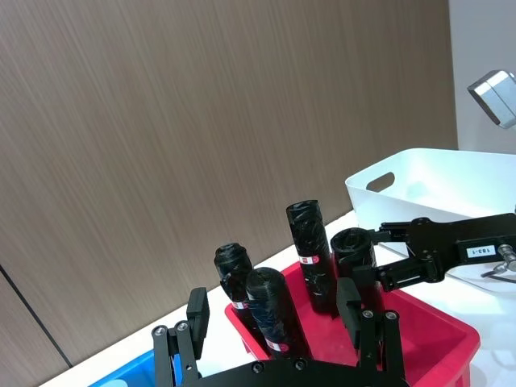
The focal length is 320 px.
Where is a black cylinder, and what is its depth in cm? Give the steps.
Pixel: (271, 304)
Endpoints: (257, 322), (295, 308)
Size in the image = √((295 - 257)² + (322 - 308)²) = 40 px
Actual size ≈ 4.0 cm
Depth = focal length · actual size / size in the image = 320 · 4.0 / 40 = 32.0 cm
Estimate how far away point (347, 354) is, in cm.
38.6
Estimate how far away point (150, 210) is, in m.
0.53
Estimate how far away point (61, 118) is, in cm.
44.9
